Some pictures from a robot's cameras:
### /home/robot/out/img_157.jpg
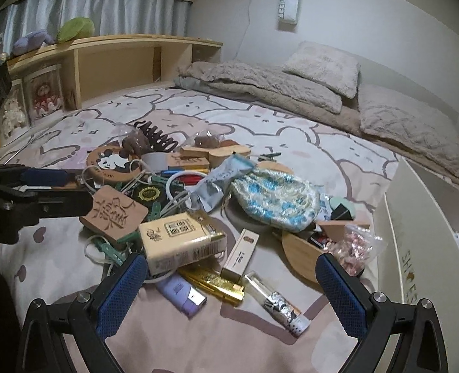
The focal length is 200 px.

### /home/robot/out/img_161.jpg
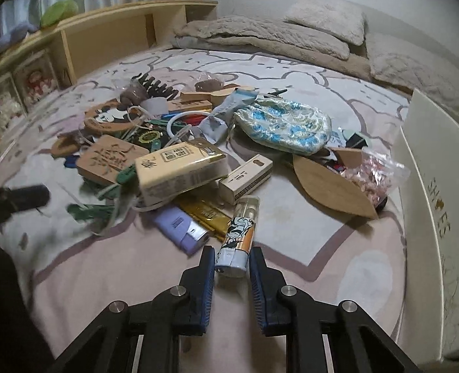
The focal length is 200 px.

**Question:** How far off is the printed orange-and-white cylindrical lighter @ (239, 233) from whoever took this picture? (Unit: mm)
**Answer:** 133

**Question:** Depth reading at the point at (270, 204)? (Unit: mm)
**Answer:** 179

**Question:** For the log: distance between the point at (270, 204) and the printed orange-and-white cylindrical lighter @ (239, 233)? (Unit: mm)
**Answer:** 57

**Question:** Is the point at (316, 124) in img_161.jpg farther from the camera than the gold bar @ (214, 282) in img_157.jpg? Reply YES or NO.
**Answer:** YES

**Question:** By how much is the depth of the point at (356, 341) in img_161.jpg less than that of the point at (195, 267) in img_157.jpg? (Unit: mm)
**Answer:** 139

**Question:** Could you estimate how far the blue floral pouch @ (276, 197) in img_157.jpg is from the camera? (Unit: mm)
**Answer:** 231

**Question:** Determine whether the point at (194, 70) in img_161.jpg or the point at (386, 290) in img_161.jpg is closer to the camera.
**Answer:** point at (386, 290) in img_161.jpg

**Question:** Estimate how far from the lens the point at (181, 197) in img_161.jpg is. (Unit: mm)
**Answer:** 175

